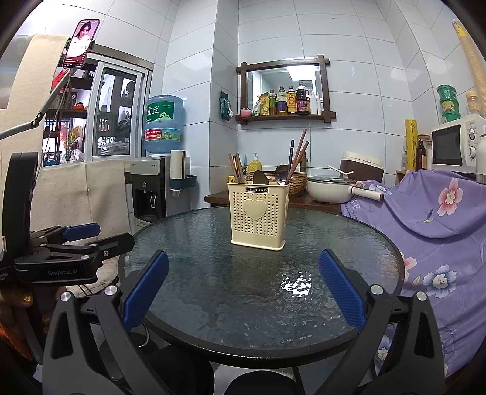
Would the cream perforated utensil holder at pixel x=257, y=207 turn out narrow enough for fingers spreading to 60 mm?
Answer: No.
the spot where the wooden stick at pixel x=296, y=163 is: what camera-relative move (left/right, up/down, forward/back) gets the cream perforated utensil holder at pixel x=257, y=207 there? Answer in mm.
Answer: Right 92 mm, up 101 mm and back 4 mm.
